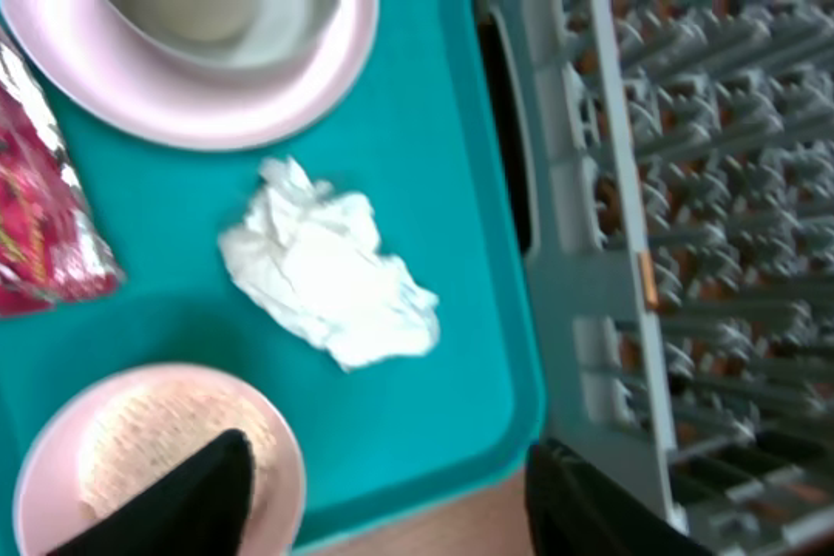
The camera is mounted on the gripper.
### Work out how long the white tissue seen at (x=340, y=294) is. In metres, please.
Roughly 0.124 metres at its longest.

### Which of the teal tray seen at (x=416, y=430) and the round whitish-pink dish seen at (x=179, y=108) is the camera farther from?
Looks like the teal tray.

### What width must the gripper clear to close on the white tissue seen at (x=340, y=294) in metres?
0.072 metres wide.

